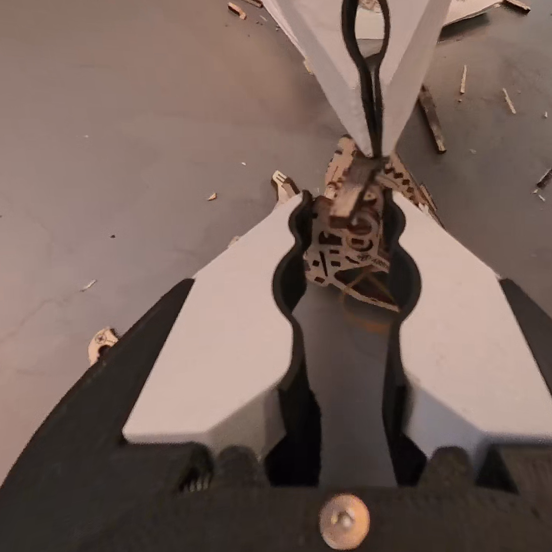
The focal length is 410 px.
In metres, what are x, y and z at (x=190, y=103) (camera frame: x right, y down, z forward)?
(-0.042, -0.090, 0.214)

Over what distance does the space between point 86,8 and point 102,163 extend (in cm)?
9.4

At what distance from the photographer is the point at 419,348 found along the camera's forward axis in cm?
7.4

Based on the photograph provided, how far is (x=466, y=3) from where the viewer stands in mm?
260

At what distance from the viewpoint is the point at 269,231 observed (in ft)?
0.365

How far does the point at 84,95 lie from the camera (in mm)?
207

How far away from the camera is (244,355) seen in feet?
0.259

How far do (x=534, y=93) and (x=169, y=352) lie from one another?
0.306 metres

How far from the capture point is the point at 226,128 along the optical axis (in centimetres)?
21.2

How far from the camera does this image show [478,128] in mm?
238

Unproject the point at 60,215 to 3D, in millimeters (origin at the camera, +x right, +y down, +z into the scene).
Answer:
(-87, -27, 189)

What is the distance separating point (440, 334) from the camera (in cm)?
7.6

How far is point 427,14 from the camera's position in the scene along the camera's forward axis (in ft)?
0.326

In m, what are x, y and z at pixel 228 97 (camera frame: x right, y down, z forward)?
(-0.023, -0.097, 0.218)
